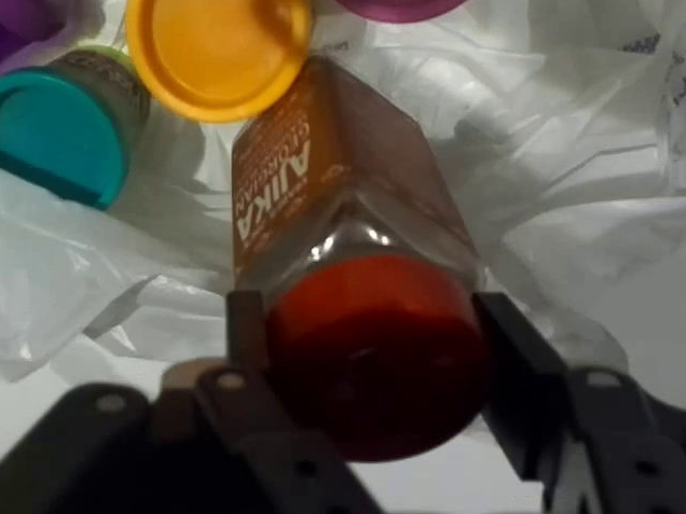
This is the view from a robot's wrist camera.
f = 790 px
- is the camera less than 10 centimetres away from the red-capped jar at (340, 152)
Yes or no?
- No
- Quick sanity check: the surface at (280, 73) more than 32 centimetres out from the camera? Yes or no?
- No
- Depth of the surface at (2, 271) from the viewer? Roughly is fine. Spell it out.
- Twenty-three centimetres
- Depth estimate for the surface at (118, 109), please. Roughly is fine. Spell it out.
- Twenty-three centimetres
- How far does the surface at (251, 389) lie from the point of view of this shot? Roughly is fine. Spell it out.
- Twelve centimetres
